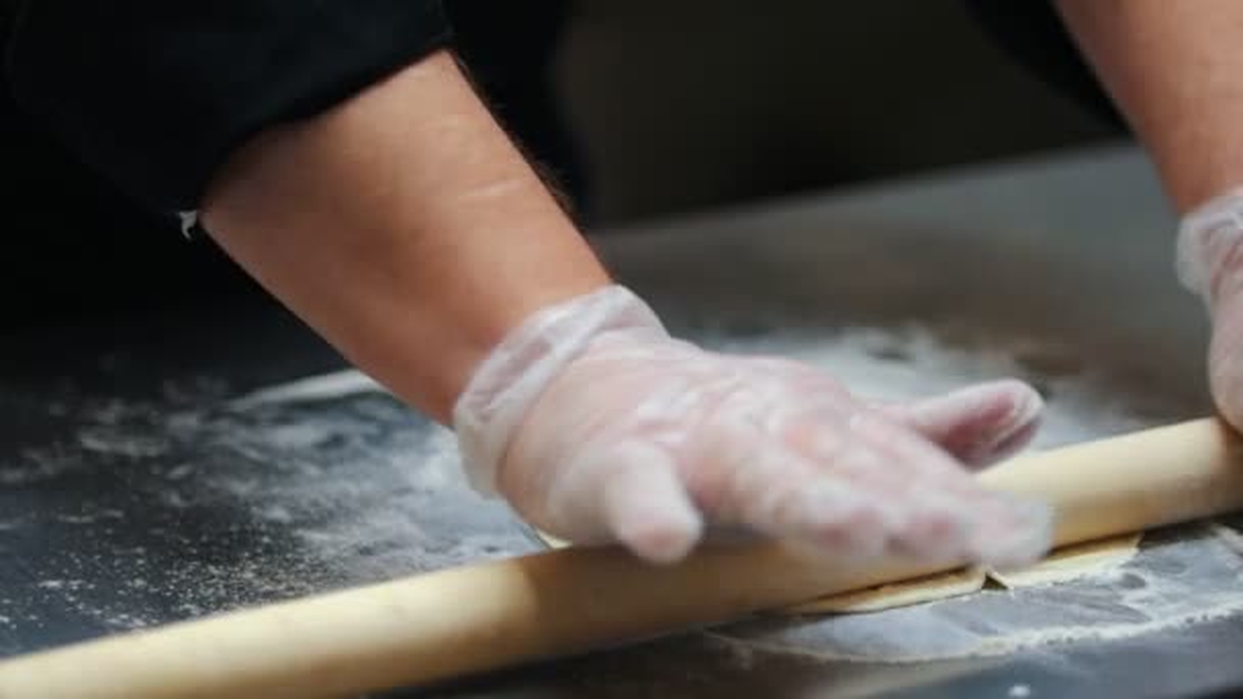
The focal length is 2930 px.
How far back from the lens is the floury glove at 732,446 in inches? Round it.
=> Looks like 33 in.
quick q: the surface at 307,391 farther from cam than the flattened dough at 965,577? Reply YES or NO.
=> YES.
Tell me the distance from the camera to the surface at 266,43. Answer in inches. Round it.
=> Depth: 35 in.
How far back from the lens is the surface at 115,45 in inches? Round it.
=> 36 in or so.
